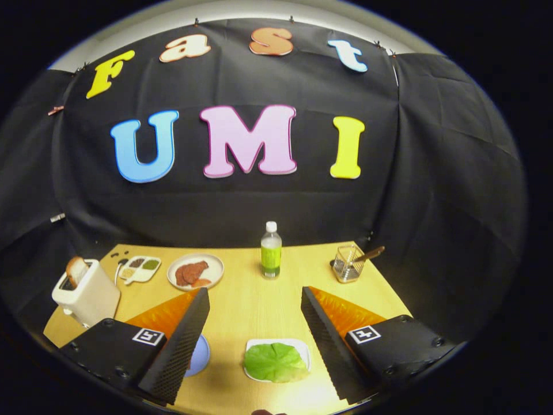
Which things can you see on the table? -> I can see a white toaster with bread, a sectioned dish, a plate of brown slices, a bottle, a clear container with a utensil in it, a blue dish and a white dish with a green leaf.
The spot at pixel (390, 303) is how far from the camera, in centimetres? No need to be exact. Answer in JSON. -> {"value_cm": 41}
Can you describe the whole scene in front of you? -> I see a pale wooden table set with food-related items, including a toaster with bread in it, a plate of brown slices and a bottle with a green label. Behind it hangs a black cloth with large colourful letters spelling "Fast UMI". My two gripper fingers reach in from the bottom of the view.
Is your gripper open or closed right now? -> My gripper is open, with a clear gap between its two fingers.
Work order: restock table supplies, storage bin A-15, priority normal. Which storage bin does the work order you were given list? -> The work order lists storage bin A-15.
